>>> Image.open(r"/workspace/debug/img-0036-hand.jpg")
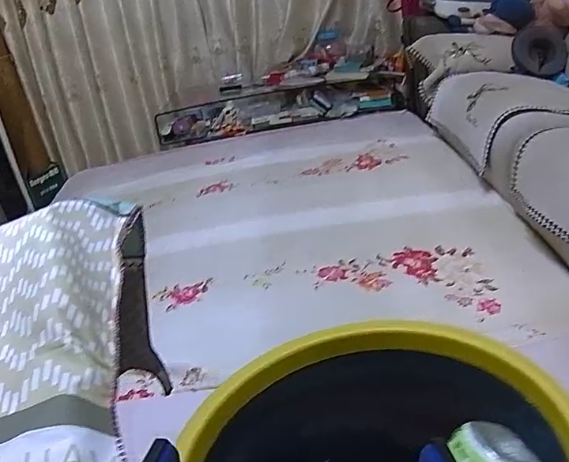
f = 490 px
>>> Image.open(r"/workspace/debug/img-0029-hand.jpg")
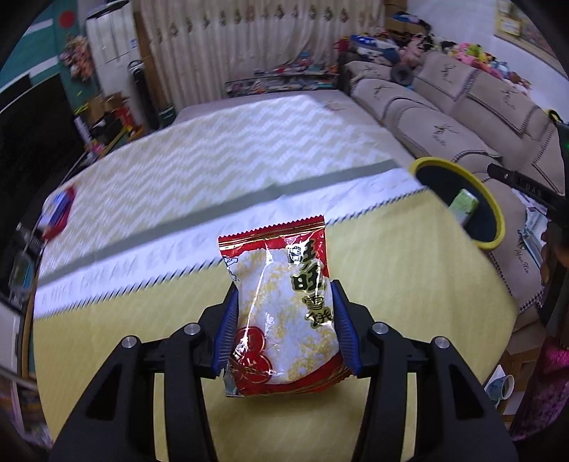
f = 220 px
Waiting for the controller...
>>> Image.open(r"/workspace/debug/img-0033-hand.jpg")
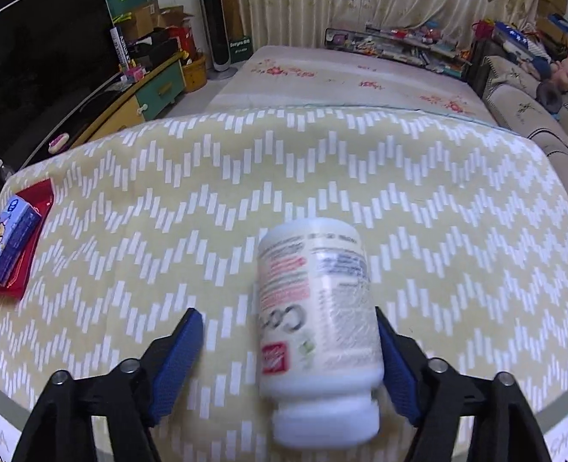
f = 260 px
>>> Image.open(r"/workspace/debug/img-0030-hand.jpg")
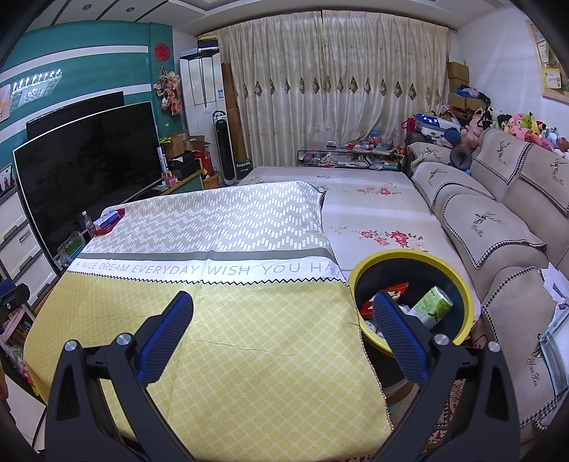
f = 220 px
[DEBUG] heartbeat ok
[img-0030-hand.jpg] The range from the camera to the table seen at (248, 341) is 0.21 m.
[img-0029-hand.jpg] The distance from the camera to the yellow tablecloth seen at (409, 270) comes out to 0.17 m.
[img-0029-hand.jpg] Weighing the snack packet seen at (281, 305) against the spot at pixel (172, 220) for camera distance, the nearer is the snack packet seen at (281, 305).
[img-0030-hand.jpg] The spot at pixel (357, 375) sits 0.17 m from the camera.
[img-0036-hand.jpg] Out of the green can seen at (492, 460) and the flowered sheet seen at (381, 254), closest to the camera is the green can.
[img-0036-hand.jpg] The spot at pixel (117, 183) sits 2.14 m from the camera.
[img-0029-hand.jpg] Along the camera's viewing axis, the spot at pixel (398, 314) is 0.15 m out.
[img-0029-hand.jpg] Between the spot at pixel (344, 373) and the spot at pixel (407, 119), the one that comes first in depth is the spot at pixel (344, 373).
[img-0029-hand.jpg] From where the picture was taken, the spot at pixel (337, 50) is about 1.89 m away.
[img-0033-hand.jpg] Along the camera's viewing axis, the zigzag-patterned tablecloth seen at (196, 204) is 0.15 m out.
